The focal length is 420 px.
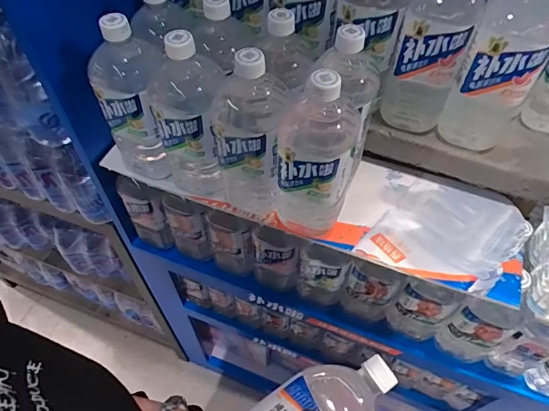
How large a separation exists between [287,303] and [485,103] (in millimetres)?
456

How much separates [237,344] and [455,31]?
44.77 inches

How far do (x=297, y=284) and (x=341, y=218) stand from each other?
0.613ft

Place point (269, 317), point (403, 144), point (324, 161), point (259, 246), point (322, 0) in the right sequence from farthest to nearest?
point (269, 317) → point (259, 246) → point (403, 144) → point (322, 0) → point (324, 161)

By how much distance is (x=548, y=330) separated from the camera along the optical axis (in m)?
0.550

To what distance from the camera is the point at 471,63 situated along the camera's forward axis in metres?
0.481

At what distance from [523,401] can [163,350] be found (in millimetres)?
1176

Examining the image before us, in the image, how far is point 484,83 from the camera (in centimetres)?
47.9

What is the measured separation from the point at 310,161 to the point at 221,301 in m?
0.580

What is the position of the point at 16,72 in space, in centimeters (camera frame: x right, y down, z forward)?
(-32.1, -16.6, 52.2)

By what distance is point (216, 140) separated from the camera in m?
0.478

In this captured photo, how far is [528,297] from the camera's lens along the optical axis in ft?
1.753

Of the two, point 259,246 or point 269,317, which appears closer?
point 259,246

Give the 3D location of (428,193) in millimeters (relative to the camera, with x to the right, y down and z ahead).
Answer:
(218, -16, 597)

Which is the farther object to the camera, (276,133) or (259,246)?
(259,246)

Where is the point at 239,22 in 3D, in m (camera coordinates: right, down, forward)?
(-0.044, -0.232, 0.531)

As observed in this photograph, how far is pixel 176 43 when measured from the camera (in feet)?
1.420

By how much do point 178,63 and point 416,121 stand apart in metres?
0.321

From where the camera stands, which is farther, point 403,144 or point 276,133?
point 403,144

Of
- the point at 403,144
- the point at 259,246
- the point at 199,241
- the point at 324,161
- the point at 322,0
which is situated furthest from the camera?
the point at 199,241

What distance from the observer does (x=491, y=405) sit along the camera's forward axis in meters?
0.760

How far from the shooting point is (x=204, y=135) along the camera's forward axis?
48.7 centimetres

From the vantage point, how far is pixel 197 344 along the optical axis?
1398 mm
